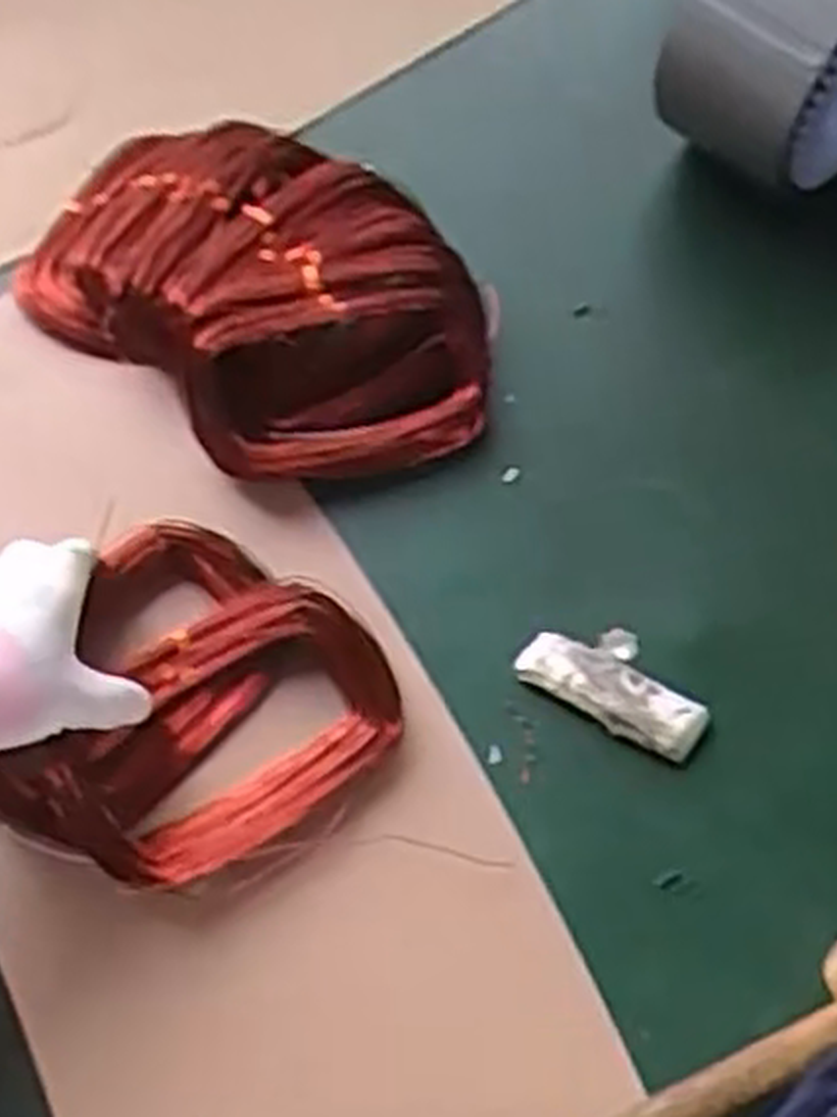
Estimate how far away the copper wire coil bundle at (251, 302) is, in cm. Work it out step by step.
Endpoints: (14, 293), (482, 293)
Actual span ≈ 28.8 cm
Span in the image = 482 - 14 = 468 px
Focal length ≈ 1340 px
Depth = focal length × actual span / span in the image = 1340 × 28.8 / 468 = 82.5 cm
